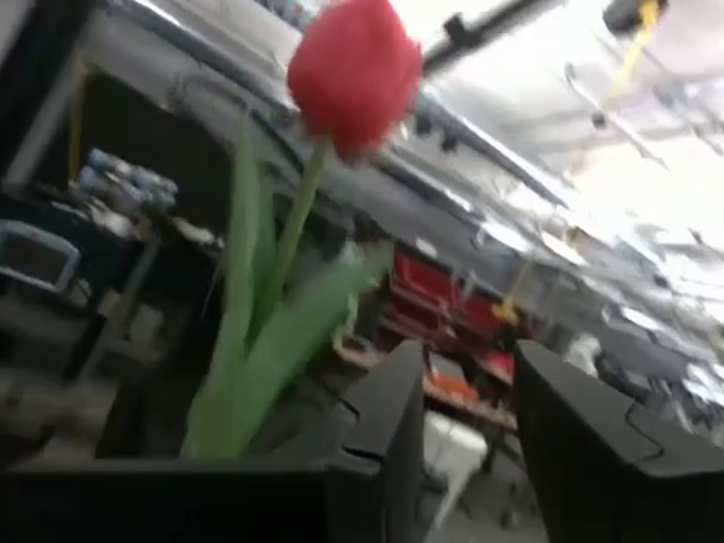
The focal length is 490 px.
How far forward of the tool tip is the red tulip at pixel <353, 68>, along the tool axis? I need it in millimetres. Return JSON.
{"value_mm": 51}
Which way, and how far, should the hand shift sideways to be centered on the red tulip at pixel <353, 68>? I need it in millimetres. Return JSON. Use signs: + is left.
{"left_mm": 29}
